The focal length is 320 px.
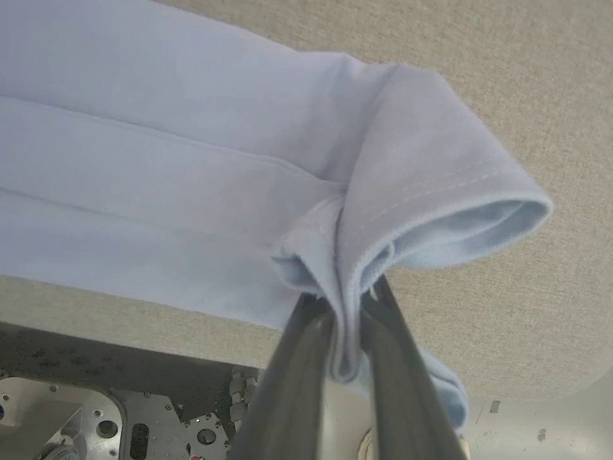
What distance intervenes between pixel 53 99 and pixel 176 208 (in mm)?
80

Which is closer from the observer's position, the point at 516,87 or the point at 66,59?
the point at 66,59

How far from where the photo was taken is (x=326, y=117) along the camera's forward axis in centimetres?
16.8

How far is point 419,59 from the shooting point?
0.571 ft

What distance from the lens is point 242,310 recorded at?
198 millimetres

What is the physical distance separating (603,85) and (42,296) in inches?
15.12

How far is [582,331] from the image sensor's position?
0.223 m

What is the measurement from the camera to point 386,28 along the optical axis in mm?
170

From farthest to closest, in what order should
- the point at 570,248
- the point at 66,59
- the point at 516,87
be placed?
the point at 570,248 → the point at 516,87 → the point at 66,59

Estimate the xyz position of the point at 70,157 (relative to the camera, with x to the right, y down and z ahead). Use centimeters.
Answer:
(-12.0, -3.7, 17.0)

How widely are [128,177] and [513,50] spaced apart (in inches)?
9.16

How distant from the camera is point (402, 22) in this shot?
170 millimetres

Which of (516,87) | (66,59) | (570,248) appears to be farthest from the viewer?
(570,248)

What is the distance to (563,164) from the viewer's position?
0.634 feet

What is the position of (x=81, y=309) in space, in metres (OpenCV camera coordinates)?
(-0.139, 0.050, 0.207)

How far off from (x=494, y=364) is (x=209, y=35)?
0.283m

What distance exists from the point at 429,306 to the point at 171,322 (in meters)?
0.170

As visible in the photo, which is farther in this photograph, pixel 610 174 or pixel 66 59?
pixel 610 174

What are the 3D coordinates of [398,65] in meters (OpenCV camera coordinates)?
(0.048, -0.086, 0.162)

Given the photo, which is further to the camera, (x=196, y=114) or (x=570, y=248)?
(x=570, y=248)

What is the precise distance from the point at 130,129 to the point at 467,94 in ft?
0.619

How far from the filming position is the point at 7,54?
0.527ft

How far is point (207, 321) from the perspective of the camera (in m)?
0.208
